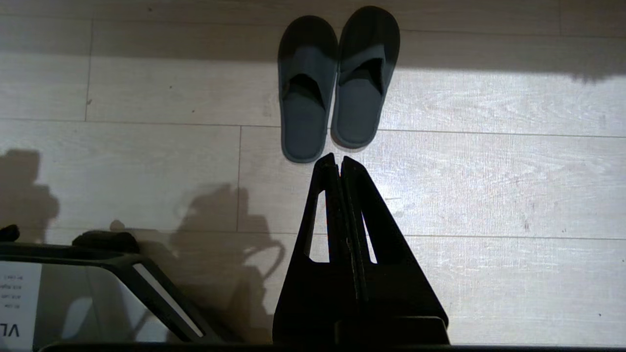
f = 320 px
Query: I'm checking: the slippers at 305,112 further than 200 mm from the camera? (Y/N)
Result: Y
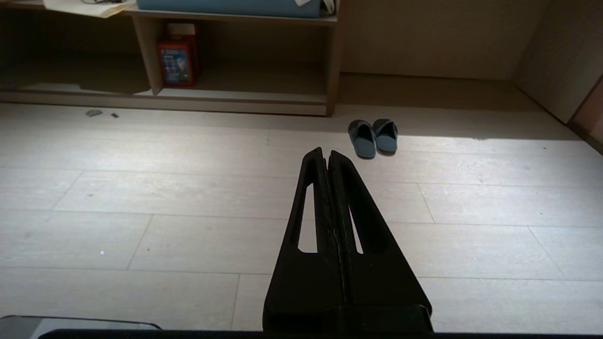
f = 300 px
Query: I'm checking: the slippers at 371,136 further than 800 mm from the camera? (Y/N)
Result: Y
